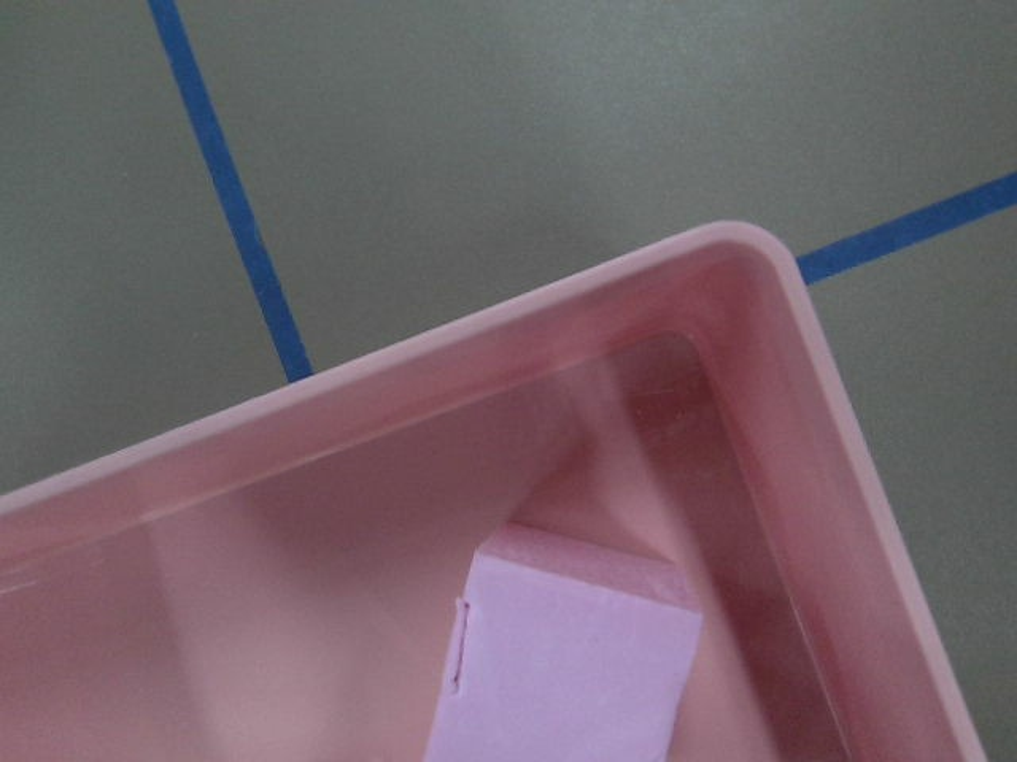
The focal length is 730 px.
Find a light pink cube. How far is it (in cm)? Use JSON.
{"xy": [577, 634], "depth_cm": 17.7}
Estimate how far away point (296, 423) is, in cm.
18.6
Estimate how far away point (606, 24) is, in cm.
25.7
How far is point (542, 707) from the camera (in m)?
0.177
